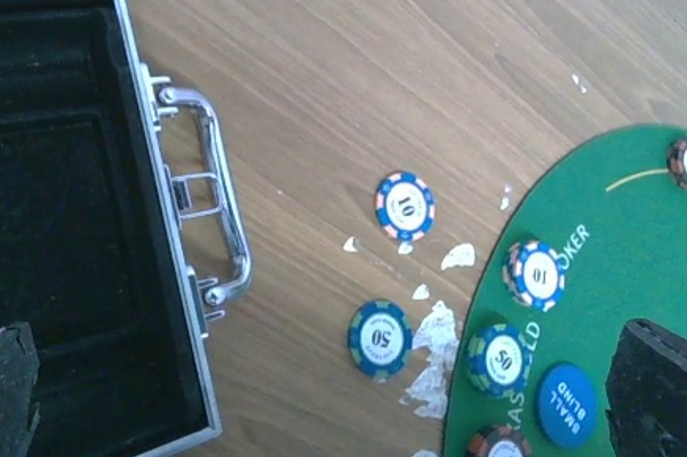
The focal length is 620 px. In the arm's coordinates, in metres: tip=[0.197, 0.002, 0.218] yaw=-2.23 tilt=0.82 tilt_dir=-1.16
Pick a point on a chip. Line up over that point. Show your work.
Chip: pixel (405, 205)
Spot straight below the gripper: (111, 326)
Gap right in the picture ≈ 0.163 m
Gap up in the picture ≈ 0.063 m
Picture right, in the arm's axes = (cos(yaw), sin(yaw)) = (cos(-2.23), sin(-2.23)) = (-0.612, -0.790)
Picture up, in the arm's axes = (-sin(yaw), cos(yaw)) = (0.790, -0.612)
Move = gap right × picture right + gap up × picture up = 0.163 × (-0.612, -0.790) + 0.063 × (0.790, -0.612) = (-0.050, -0.167) m
Goal = tip + move = (0.197, 0.002) + (-0.050, -0.167) = (0.147, -0.165) m
Distance to move = √((-0.050)² + (-0.167)²) = 0.174 m
Lined up before moving (within 0.02 m)? 0.174 ≥ 0.02, so no
